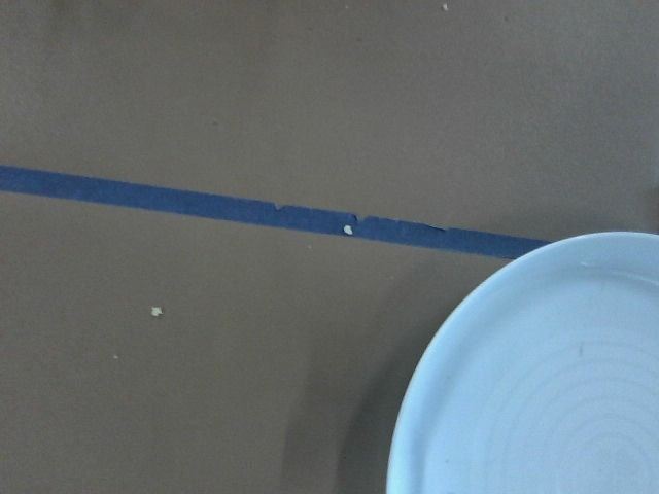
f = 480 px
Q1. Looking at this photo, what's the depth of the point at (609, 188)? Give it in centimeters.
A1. It's roughly 20.3 cm from the lens.

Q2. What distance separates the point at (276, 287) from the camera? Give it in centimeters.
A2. The camera is 18.1 cm from the point at (276, 287).

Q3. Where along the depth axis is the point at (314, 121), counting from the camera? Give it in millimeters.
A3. Around 194 mm.

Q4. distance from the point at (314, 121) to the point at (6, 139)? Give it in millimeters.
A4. Close to 117 mm.

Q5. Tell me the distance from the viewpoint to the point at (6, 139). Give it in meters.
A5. Somewhere near 0.179 m.

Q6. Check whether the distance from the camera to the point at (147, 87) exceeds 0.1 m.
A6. yes

